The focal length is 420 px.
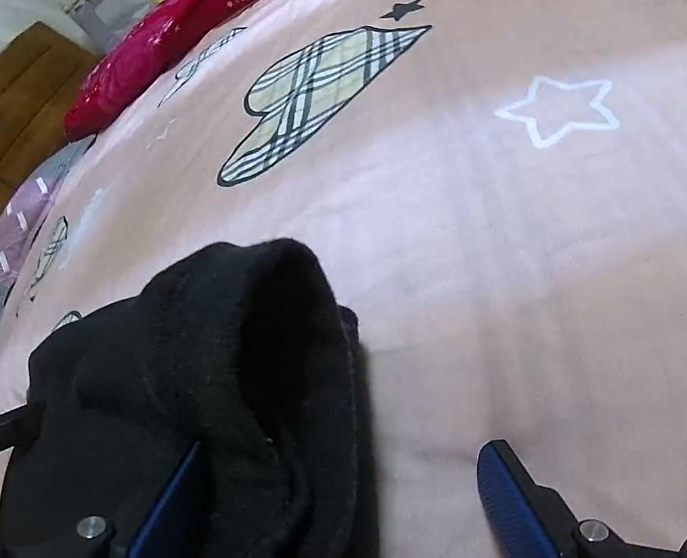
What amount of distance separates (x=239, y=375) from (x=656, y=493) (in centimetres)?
12.0

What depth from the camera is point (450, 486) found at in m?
0.109

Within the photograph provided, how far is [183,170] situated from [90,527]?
372mm

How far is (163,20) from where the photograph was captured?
32.29 inches

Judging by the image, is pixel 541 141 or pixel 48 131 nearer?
pixel 541 141

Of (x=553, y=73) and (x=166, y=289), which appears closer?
(x=166, y=289)

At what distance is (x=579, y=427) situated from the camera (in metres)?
0.098

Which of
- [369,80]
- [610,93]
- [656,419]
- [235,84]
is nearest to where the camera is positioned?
[656,419]

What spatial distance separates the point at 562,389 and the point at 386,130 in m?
0.174

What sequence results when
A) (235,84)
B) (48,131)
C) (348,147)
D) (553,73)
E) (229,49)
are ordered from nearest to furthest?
(553,73) → (348,147) → (235,84) → (229,49) → (48,131)

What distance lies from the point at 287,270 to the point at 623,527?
125 mm

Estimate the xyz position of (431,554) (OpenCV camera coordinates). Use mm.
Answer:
(26, 80, 100)

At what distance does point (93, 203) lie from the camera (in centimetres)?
54.6

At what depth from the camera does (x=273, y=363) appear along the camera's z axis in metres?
0.122

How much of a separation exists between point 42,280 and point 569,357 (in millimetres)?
682

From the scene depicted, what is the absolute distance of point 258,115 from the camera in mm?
353

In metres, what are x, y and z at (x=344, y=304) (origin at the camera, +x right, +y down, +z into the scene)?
(0.000, 0.010, 0.170)

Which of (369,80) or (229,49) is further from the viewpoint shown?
(229,49)

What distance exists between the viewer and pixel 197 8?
755mm

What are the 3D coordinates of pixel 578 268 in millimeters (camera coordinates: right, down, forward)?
(78, -6, 124)

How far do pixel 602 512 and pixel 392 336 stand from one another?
0.093 m

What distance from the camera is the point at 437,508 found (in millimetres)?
107

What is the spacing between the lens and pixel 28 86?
3.736ft
